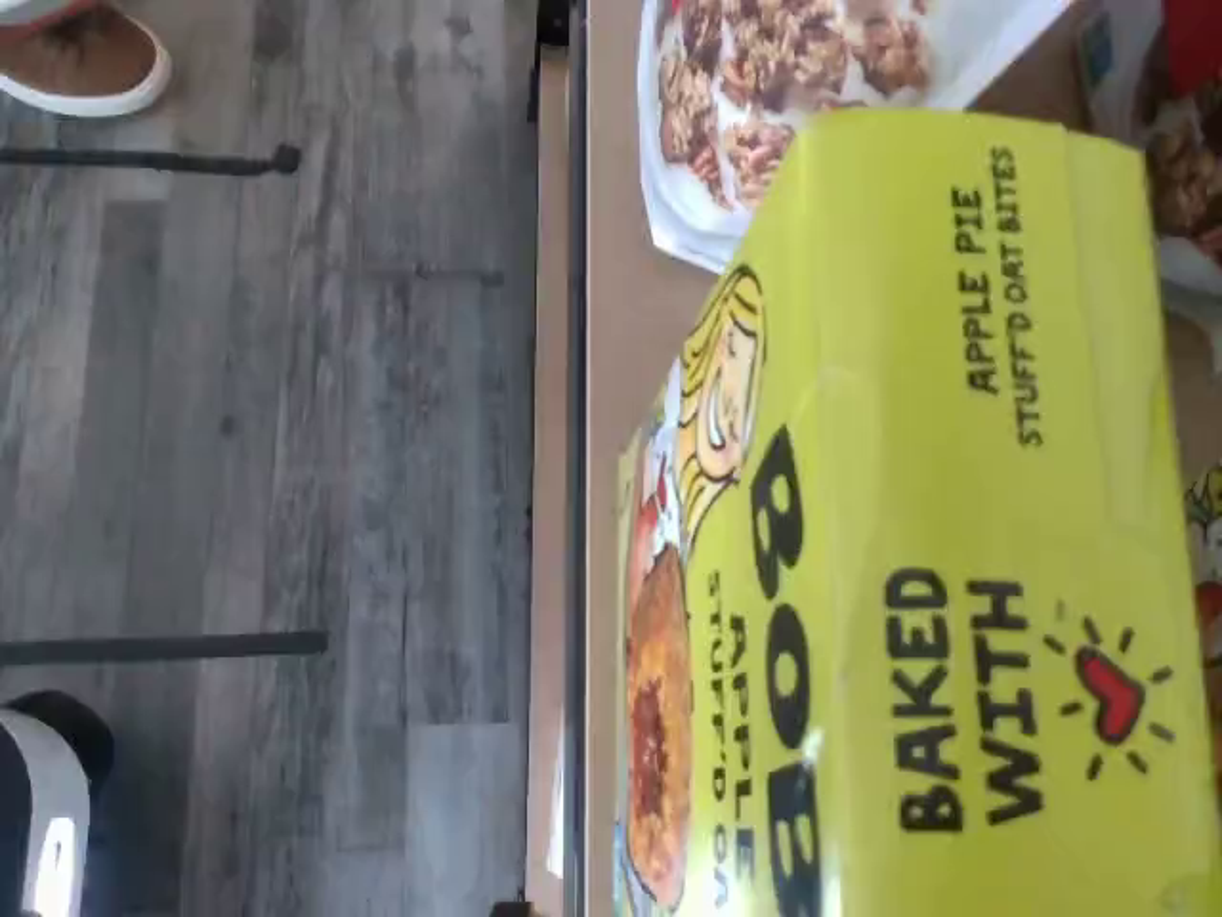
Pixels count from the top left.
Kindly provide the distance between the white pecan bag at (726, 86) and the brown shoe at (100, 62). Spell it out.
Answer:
Nine hundred ninety-eight millimetres.
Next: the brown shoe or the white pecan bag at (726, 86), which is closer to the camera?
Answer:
The white pecan bag.
